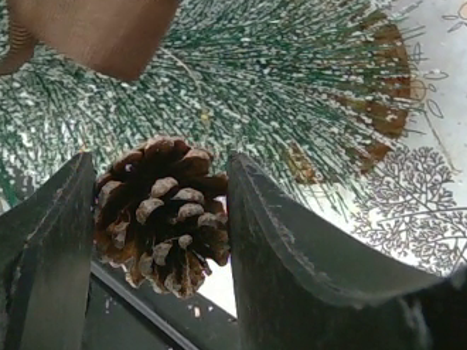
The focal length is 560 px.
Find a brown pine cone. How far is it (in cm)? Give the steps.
Pixel: (160, 209)
Endpoints: (162, 136), (162, 292)
Span in pixels = 292 - 136 = 156 px
Physical span: about 3.9 cm
Distance from the camera = focal length * physical span / span in pixels = 560 * 3.9 / 156 = 14.0 cm
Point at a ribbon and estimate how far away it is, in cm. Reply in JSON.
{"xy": [104, 14], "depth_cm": 11.8}
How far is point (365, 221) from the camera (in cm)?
25.7
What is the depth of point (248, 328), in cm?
10.0
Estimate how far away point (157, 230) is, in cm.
14.0
